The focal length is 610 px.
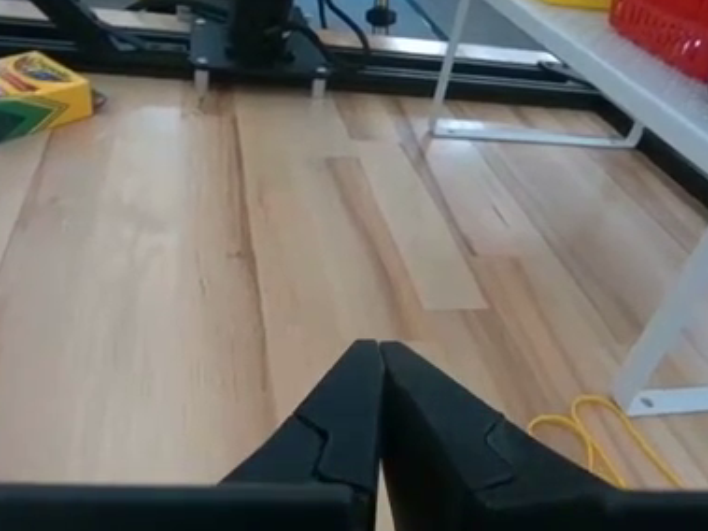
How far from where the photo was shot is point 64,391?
262mm

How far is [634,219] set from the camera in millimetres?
481

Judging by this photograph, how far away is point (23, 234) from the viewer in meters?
0.338

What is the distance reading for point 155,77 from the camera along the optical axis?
53.6cm

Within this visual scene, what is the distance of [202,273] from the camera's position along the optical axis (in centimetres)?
34.0

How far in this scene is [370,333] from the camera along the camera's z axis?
326 mm

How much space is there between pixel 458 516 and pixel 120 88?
523 mm

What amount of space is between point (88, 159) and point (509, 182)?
32.1 cm

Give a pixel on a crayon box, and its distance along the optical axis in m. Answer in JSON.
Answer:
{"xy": [4, 98], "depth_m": 0.403}

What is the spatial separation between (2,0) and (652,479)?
0.682m

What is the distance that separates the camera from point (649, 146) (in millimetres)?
585

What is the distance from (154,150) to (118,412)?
23.5 cm

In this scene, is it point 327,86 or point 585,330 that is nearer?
point 585,330

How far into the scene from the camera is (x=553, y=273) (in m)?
0.402

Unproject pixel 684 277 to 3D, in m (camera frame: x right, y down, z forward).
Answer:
(0.144, 0.005, 0.269)

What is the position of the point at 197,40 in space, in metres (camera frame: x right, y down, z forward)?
(-0.146, -0.210, 0.554)

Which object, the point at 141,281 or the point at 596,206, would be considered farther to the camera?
the point at 596,206

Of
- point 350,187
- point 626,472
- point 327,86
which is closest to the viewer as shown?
point 626,472
